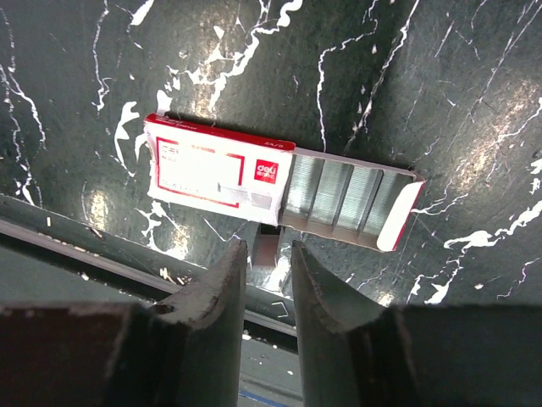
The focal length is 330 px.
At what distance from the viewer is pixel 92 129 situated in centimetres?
16.5

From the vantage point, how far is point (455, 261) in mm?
166

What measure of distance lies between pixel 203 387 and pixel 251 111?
11.4 centimetres

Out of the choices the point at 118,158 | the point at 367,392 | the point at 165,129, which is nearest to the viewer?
the point at 367,392

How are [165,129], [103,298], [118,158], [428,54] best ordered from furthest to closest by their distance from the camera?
[103,298]
[118,158]
[165,129]
[428,54]

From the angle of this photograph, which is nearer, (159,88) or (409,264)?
(159,88)

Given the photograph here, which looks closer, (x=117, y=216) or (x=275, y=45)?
(x=275, y=45)

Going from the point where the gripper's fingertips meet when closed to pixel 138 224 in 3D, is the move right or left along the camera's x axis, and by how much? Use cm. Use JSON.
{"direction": "left", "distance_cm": 7.6}

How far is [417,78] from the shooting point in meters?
0.13

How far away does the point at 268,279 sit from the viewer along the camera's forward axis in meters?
0.19

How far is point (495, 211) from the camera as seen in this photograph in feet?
0.49

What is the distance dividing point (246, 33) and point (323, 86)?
0.04 metres

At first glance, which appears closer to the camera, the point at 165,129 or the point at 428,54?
the point at 428,54

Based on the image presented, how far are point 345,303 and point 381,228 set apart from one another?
0.08 m

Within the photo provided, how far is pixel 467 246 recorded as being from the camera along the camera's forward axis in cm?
16.0

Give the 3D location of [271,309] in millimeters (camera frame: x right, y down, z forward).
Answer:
(-2, 70, 227)

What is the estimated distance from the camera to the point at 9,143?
178 millimetres

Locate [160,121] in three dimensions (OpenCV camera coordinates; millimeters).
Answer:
(-51, -38, 148)

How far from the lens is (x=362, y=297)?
0.09 m

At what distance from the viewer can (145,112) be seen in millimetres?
156

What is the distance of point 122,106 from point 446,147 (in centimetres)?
14.8

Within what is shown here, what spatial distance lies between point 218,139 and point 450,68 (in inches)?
3.80

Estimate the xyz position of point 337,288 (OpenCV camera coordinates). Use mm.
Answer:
(17, 22, 91)

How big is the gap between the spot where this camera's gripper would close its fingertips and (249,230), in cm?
3.2

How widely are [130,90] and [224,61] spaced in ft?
0.16

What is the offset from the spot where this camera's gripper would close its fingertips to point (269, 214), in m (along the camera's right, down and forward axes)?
(0.000, -0.016, 0.009)

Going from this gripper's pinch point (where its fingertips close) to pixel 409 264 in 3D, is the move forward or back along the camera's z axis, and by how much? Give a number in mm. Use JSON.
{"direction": "forward", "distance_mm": 22}
